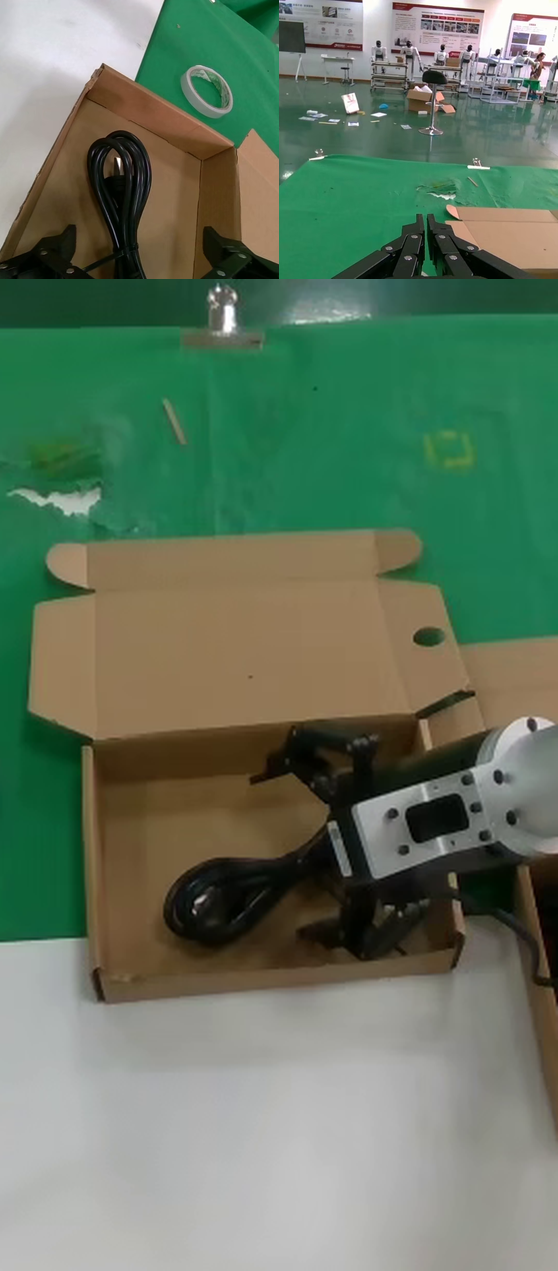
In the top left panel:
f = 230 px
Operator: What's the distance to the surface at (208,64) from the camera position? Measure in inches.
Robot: About 16.4 inches
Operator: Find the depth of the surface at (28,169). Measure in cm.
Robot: About 19.2 centimeters
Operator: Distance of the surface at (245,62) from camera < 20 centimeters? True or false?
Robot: False
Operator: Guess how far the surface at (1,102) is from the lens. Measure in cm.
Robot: About 20.5 centimeters
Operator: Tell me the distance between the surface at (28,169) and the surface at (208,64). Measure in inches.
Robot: About 13.8 inches
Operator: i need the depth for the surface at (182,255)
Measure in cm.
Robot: About 23.4 centimeters
